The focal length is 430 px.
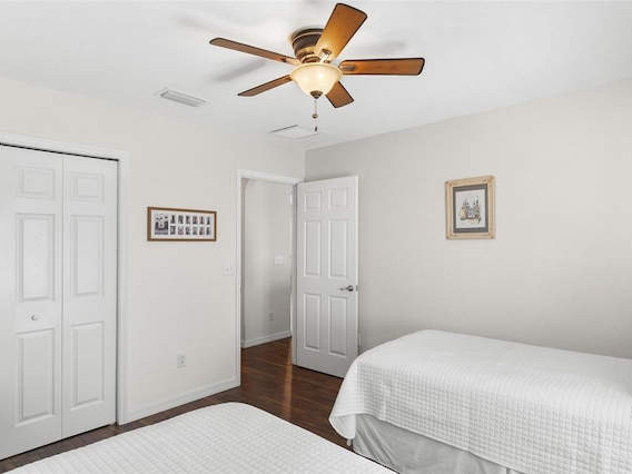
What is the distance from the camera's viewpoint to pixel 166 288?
11.9 ft

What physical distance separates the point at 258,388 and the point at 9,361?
79.9 inches

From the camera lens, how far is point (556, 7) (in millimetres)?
1945

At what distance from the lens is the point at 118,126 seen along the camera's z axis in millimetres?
3337

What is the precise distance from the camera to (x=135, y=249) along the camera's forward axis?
3418 mm

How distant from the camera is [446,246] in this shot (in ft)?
12.2

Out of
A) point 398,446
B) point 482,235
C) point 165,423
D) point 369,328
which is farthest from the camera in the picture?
point 369,328

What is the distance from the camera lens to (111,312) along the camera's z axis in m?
3.32

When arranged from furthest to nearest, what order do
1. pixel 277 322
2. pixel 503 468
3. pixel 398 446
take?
1. pixel 277 322
2. pixel 398 446
3. pixel 503 468

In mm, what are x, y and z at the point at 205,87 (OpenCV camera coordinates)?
(-767, -1038, 2963)

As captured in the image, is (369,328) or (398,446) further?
(369,328)

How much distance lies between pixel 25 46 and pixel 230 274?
237cm

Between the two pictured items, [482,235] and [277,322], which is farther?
[277,322]

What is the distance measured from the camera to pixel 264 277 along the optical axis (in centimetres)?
590

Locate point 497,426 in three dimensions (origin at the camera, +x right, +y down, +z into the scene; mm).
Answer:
(917, 956, 2141)

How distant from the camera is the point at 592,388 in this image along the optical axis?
205 cm

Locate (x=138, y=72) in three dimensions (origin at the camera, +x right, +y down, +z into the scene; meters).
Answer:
(-1.12, -1.04, 2.71)

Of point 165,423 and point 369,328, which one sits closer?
point 165,423

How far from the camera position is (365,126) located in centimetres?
391

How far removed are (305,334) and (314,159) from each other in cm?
195

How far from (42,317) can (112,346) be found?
1.84ft

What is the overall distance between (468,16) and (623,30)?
2.81 ft

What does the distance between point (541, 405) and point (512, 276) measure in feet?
4.81
